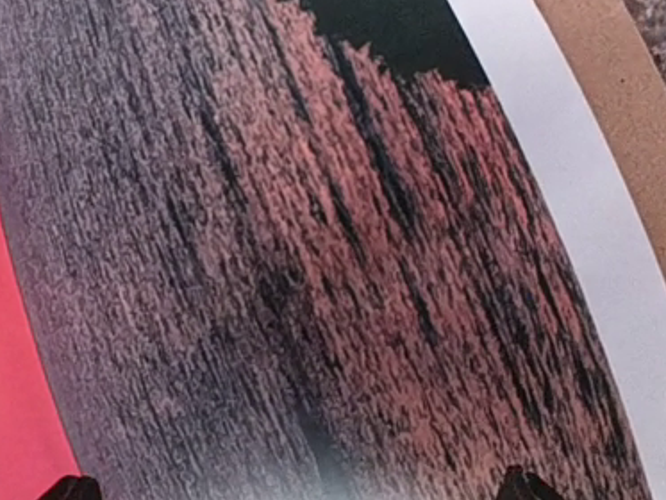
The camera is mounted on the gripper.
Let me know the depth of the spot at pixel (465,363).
Roughly 4.8 in.
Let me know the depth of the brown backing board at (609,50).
Roughly 4.4 in.
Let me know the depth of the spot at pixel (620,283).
Roughly 4.4 in.
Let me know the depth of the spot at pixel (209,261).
Roughly 5.4 in.
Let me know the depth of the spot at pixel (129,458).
Roughly 5.8 in.
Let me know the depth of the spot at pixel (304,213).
Roughly 5.1 in.
